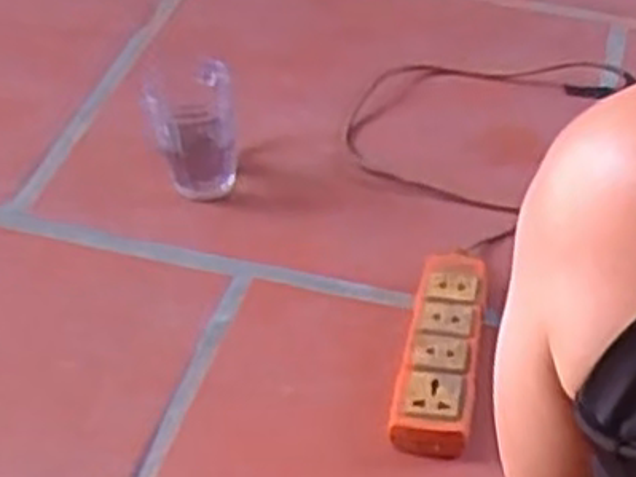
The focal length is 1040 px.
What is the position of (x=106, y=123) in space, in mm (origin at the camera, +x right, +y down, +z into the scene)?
(-211, -113, 1107)

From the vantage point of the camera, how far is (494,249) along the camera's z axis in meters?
0.962

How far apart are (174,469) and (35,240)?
0.305 m

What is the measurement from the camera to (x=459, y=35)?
4.050 feet

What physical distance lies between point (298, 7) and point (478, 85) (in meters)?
0.252

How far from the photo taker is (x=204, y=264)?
0.973 meters

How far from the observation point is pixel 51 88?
121.9cm

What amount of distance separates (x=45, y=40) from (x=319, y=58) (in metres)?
0.308

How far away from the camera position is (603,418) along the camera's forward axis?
371 millimetres

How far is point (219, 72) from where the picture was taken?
1021mm

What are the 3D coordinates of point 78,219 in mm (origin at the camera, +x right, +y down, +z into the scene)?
(-221, -15, 1018)

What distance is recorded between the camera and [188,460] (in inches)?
31.22

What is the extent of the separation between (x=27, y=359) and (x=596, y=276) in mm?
630

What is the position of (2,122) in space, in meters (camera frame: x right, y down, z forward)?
(-0.335, -0.121, 1.190)

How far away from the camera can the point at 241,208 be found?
103.5 centimetres

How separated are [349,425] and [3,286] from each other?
1.105 ft

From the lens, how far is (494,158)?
107.4cm
